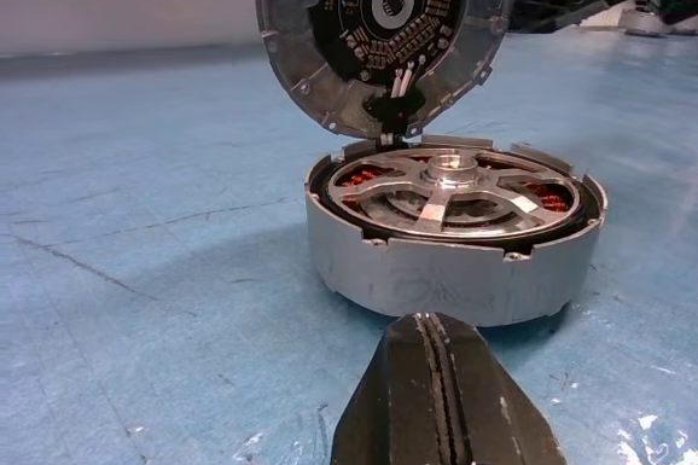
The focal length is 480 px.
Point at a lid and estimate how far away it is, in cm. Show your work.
Location: (371, 64)
Edge pixels: (272, 67), (490, 67)
Size in the image = 490 - 272 = 218 px
Actual size ~ 7.6 cm
Depth = focal length * actual size / size in the image = 480 * 7.6 / 218 = 16.7 cm
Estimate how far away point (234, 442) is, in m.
0.11
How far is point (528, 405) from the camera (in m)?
0.07
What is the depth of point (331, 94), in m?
0.17
